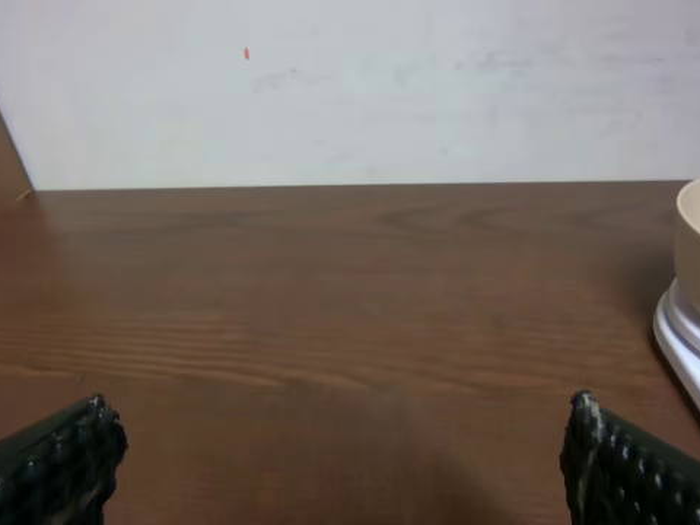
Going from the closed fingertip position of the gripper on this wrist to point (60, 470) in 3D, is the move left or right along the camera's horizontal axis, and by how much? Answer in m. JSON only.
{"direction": "left", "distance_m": 0.047}

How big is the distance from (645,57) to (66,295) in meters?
0.637

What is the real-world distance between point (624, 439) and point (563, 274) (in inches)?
14.46

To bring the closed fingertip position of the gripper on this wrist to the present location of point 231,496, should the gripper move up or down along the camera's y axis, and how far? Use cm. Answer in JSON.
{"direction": "down", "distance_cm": 9.4}

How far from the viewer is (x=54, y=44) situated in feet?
1.827

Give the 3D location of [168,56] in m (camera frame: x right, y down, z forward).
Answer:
(-0.214, -0.243, 0.553)

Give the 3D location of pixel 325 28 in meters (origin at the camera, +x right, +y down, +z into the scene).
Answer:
(-0.027, -0.259, 0.522)

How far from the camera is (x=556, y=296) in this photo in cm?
39.3

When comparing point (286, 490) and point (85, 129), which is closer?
point (286, 490)

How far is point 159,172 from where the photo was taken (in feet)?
2.079

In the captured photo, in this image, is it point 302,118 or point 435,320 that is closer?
point 435,320

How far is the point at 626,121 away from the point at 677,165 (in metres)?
0.089

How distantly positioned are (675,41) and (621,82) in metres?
0.060

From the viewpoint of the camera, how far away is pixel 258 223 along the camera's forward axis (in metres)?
0.536

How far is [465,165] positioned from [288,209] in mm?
226

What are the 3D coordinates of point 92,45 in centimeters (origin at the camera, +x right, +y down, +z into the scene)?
(-30.6, -25.7, 55.5)

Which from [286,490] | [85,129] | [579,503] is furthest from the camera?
[85,129]

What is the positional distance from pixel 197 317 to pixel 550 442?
279 millimetres

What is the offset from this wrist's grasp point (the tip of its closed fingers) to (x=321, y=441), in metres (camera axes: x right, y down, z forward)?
(-0.015, 0.074, 0.189)

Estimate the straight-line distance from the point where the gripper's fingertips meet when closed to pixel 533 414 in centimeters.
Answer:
23.7

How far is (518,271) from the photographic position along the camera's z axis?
427 millimetres

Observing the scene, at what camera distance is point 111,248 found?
504mm

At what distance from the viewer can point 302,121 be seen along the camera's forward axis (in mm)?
579

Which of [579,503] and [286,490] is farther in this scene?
[286,490]

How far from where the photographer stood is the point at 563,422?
28.7 cm

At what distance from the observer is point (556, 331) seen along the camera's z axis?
1.167 feet

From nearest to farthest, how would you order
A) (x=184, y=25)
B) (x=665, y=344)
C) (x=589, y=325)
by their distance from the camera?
(x=665, y=344)
(x=589, y=325)
(x=184, y=25)
